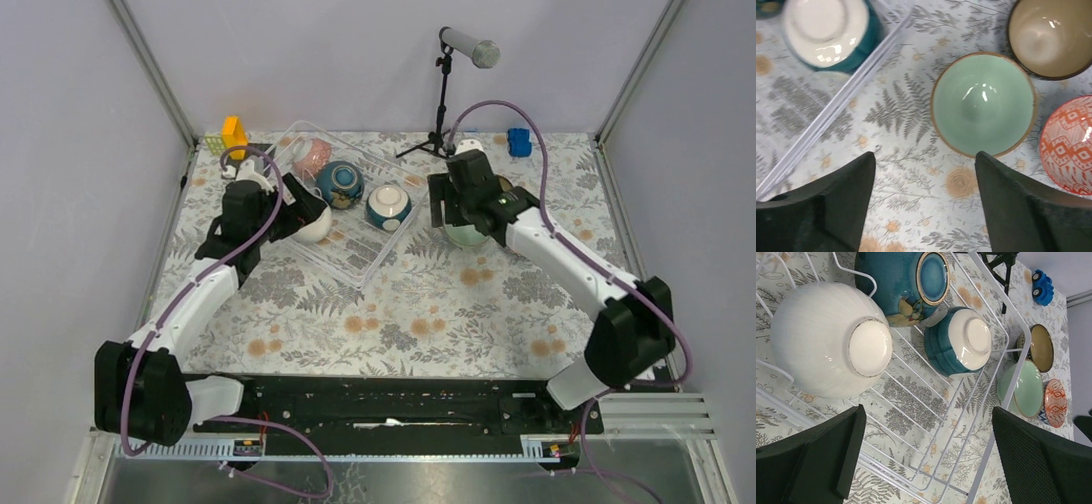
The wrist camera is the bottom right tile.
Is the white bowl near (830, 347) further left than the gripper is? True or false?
True
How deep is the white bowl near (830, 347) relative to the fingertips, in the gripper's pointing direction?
Approx. 2.3 in
